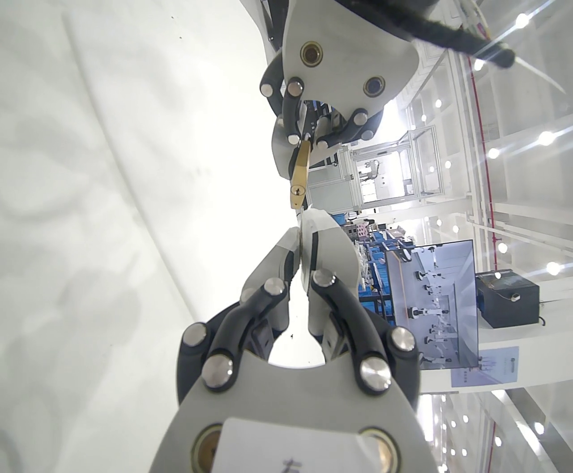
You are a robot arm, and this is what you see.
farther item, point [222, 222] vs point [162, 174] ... Point [222, 222].
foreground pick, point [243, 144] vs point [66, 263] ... Point [66, 263].
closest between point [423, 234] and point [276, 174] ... Point [276, 174].
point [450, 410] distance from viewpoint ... 444.1 centimetres.
